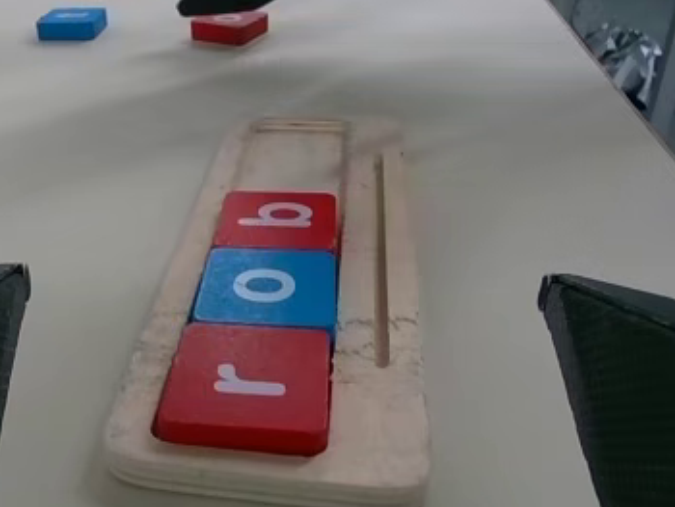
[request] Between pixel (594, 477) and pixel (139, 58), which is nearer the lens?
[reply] Pixel (594, 477).
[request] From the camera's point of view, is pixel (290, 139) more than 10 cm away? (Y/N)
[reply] Y.
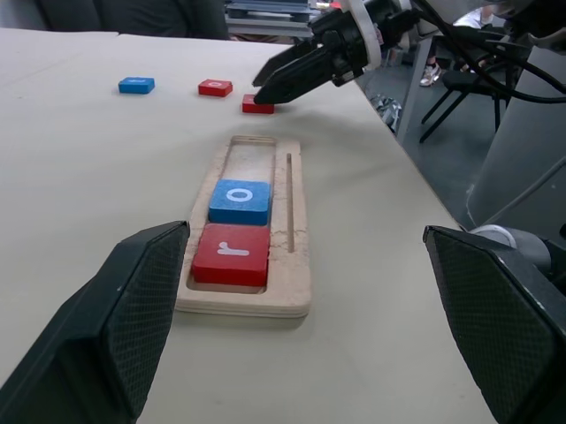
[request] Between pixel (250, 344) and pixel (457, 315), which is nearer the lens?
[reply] Pixel (457, 315).
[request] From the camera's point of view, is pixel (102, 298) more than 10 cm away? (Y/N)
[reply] N.
